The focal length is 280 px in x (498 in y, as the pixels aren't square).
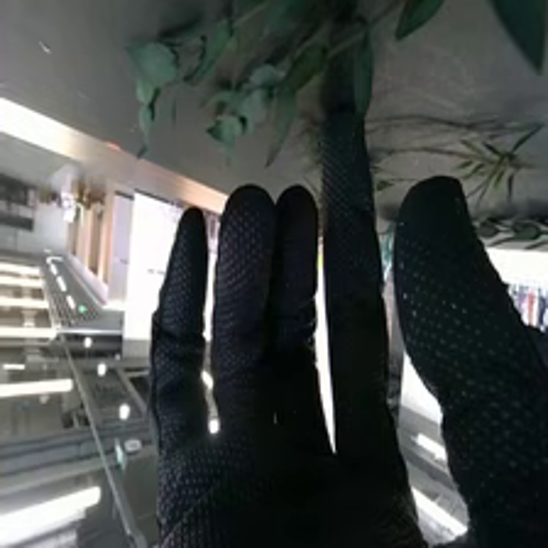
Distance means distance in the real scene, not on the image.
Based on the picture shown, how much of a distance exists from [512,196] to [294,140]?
139mm

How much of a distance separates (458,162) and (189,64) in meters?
0.141

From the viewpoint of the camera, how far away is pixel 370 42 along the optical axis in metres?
0.090

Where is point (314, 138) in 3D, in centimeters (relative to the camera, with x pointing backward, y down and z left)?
(-16.6, -4.5, -2.3)

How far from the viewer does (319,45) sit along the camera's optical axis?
0.093 m

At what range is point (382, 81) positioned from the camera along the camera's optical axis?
0.107m

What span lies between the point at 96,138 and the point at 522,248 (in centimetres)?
37.2

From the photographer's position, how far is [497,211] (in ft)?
0.669

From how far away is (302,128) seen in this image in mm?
160

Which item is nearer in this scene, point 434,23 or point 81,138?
point 434,23

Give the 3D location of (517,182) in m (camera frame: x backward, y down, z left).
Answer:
(-0.155, -0.029, -0.136)

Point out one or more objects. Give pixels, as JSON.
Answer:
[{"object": "leaves", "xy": [155, 64]}]

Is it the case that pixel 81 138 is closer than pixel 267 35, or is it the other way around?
pixel 267 35

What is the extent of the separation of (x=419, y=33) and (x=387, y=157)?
0.083m

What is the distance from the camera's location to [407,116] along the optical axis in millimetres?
123

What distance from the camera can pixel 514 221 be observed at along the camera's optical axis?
0.681 ft

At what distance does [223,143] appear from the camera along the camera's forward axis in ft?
0.528
